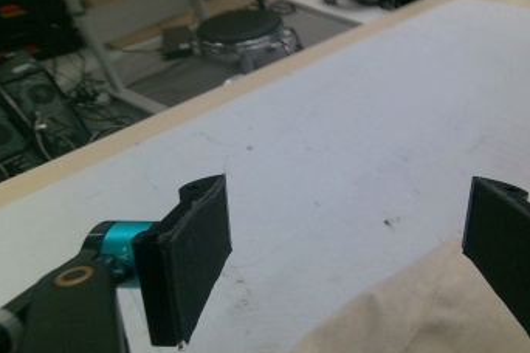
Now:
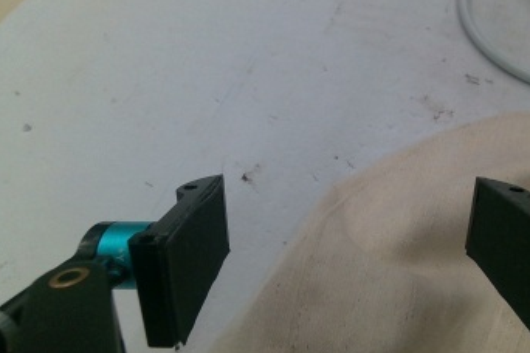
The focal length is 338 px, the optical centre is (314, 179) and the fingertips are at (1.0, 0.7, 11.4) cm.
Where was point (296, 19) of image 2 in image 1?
[448, 138]
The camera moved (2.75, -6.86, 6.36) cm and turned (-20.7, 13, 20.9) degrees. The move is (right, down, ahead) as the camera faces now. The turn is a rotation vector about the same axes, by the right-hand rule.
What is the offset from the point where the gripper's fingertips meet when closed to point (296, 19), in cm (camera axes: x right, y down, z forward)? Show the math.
Match in image 1: (448, 138)
Lens distortion: small
With the camera's turn undone = (448, 138) rotated by (20.7, -13, -20.9) degrees = (330, -26)
Parallax in y = -26 - 19 = -45 px
Pixels from centre = -26 - 179 = -205 px
Depth = (focal length * move down - pixels from centre * move ahead) / parallax = (338 * (-6.86) - (-205) * 6.36) / (-45) = (-2318.68 - (-1303.8)) / (-45) = -1014.88 / (-45) = 22.6 cm
Right of the camera = (x - centre x) * depth / focal length = (296 - 314) * 22.6 / 338 = -1.2 cm
Down from the camera = (y - centre y) * depth / focal length = (19 - 179) * 22.6 / 338 = -10.7 cm
Offset = (right, down, depth) - fingertips = (-1.2, -10.7, 22.6) - (1.0, 0.7, 11.4) = (-2.2, -11.4, 11.2) cm
Between the fingers? no
